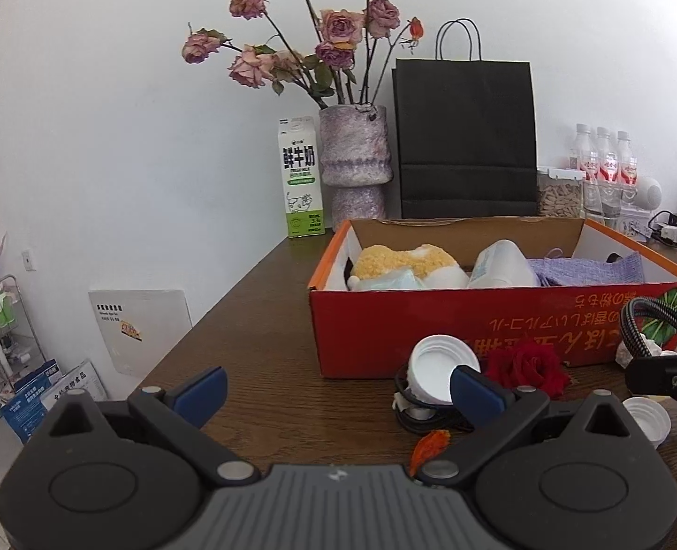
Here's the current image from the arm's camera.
### Is the point at [224, 176] set back farther from the camera than the point at [315, 179]?
yes

### What's the distance from my viewpoint to the point at [145, 40], in m?
Maybe 0.661 meters.

### what is distance of the point at [418, 181] to the camera
(in m)
About 0.599 meters.

### When you look at this picture and think about how far things are from the camera, which would you say is nearer, the point at [256, 216] or the point at [389, 124]?
The point at [389, 124] is nearer.

